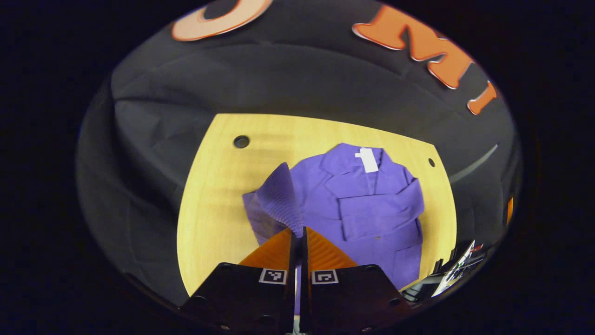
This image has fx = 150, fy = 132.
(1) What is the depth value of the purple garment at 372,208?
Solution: 15.1 inches
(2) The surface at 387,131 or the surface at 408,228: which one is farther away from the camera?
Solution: The surface at 387,131
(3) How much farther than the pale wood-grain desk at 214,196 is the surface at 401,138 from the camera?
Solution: 9.1 inches
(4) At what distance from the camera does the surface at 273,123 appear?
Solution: 20.0 inches
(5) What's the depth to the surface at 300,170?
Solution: 16.8 inches
